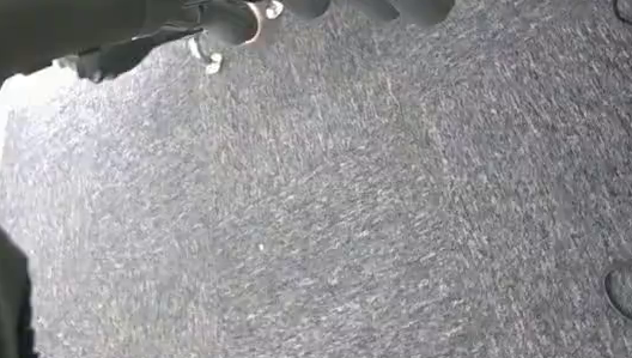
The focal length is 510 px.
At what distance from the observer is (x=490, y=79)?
67.2 cm

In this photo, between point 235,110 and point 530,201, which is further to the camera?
point 235,110

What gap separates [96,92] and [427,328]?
0.91 meters

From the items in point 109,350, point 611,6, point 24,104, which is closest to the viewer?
point 611,6

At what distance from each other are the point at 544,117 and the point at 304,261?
1.292 feet

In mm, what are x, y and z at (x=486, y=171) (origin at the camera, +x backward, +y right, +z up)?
(-657, 216, 10)

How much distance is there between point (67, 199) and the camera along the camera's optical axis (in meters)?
1.18

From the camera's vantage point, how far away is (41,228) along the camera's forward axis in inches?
48.61

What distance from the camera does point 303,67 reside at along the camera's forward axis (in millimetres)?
850

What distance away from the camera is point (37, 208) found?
1254 millimetres

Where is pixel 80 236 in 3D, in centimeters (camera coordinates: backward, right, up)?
(-113.7, -52.6, -12.7)

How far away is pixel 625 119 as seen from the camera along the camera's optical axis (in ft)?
1.90

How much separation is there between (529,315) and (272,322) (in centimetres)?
38.2

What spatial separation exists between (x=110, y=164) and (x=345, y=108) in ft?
1.94

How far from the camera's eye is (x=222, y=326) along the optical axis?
870mm

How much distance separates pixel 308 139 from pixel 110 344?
1.943ft

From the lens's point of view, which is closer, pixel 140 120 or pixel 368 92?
pixel 368 92

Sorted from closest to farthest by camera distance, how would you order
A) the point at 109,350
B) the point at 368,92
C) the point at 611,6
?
the point at 611,6
the point at 368,92
the point at 109,350

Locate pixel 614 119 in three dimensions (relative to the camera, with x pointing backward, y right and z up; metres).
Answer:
(-0.585, 0.339, 0.069)

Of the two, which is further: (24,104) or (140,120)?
(24,104)

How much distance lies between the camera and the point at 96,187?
44.42 inches

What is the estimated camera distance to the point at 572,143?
0.60m

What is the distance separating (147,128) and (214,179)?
0.23 meters
